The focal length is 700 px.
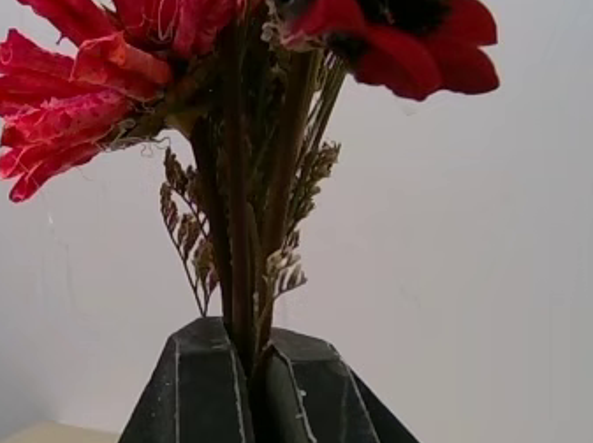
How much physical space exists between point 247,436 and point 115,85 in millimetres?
47

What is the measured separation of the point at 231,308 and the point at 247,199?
14 mm

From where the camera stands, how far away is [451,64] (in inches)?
3.54

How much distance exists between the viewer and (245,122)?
0.299 ft

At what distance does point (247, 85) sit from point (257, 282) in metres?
0.03

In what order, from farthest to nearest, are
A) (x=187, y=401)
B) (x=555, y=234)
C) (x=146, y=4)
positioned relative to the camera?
(x=555, y=234)
(x=146, y=4)
(x=187, y=401)

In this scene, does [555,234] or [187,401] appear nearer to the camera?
[187,401]

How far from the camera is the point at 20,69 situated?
98 millimetres

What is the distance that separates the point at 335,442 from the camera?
67mm

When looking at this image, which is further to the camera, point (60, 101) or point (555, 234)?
point (555, 234)

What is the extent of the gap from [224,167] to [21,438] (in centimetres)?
90.3

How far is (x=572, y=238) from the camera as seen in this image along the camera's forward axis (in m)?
0.62

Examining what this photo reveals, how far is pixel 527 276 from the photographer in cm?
64.0

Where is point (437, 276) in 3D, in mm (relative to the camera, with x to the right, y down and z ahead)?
(129, 53, 677)

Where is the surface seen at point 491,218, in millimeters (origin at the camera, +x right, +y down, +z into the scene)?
(170, -1, 653)

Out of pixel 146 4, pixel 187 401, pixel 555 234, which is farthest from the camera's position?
pixel 555 234

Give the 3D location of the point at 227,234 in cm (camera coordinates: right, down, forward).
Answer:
(-0.9, 0.2, 9.3)

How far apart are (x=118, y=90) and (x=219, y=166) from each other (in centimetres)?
1.6

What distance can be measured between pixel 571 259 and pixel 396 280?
15.2cm

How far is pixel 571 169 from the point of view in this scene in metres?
0.62

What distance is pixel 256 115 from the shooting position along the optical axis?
92 millimetres

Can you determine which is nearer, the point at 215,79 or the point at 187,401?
the point at 187,401

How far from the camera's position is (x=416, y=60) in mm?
86
